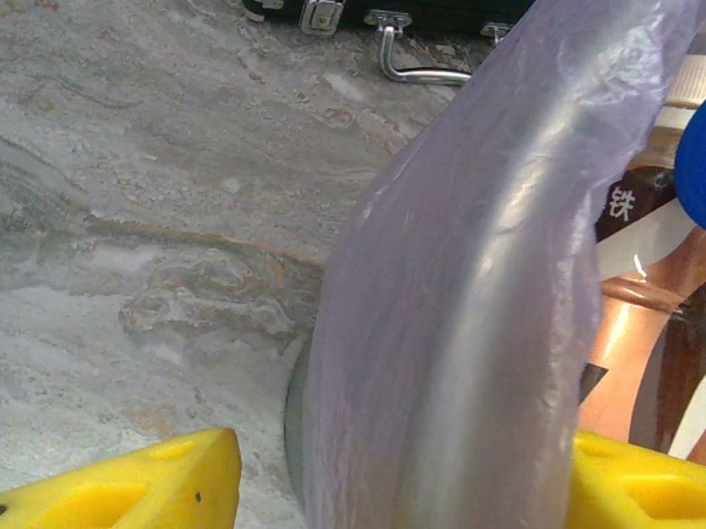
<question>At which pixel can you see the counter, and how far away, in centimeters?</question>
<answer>(111,213), 32 cm</answer>
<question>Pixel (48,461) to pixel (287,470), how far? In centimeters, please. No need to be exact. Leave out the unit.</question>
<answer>13</answer>
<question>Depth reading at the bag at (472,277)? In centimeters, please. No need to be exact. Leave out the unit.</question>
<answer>6</answer>
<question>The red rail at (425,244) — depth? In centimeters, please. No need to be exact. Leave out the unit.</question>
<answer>not visible</answer>
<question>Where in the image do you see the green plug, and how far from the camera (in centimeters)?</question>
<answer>green plug not visible</answer>
